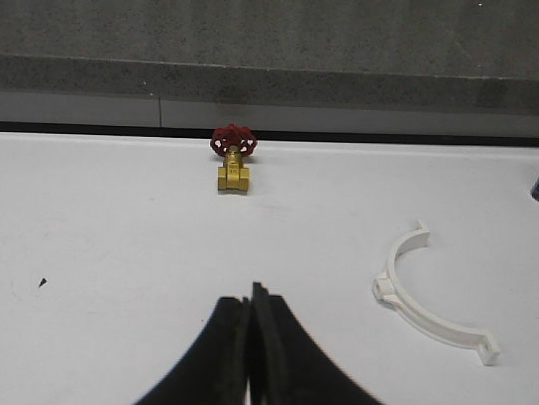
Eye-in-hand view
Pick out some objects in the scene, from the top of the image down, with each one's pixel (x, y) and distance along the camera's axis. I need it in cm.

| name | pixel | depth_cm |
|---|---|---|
| brass valve with red handle | [234, 143] | 54.7 |
| white curved plastic part | [387, 289] | 42.2 |

